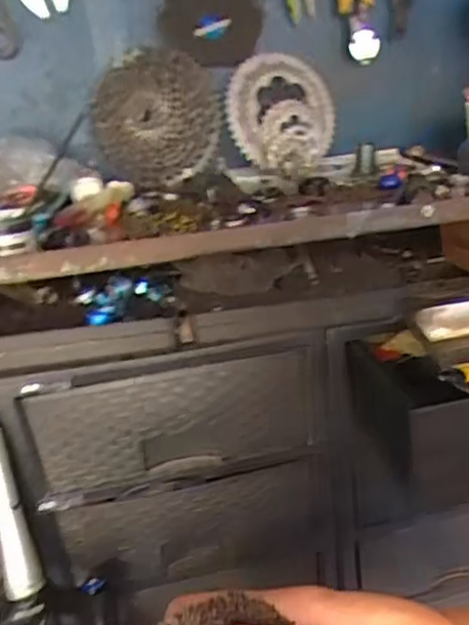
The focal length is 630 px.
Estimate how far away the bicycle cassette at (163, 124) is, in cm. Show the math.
Edge pixels: (154, 46), (154, 186)
Actual size ≈ 19.2 cm
Size in the image = 186 - 46 = 140 px
Depth = focal length · actual size / size in the image = 630 · 19.2 / 140 = 86.4 cm
